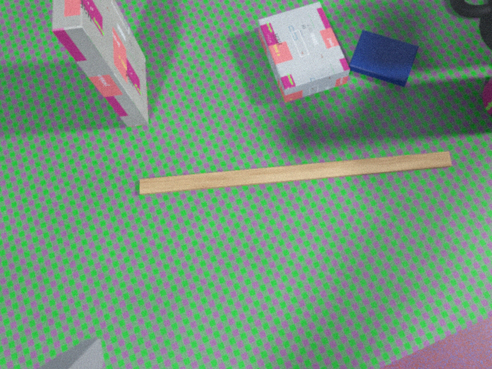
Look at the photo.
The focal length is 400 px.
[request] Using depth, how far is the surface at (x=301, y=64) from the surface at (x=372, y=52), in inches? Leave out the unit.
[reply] 3
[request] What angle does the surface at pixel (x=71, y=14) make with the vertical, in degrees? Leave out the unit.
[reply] 90
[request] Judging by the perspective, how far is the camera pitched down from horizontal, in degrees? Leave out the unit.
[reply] 69
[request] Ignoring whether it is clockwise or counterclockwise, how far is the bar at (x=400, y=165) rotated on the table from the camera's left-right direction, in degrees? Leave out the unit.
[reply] 4
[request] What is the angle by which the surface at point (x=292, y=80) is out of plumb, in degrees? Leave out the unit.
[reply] 90
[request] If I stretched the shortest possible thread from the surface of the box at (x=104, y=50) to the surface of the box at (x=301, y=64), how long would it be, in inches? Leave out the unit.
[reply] 4
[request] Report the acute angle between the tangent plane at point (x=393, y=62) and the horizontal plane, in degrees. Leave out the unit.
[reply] 0
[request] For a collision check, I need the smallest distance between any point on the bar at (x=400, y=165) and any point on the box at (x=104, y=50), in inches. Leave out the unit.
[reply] 2
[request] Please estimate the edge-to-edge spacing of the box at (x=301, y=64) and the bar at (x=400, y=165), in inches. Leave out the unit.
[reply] 2
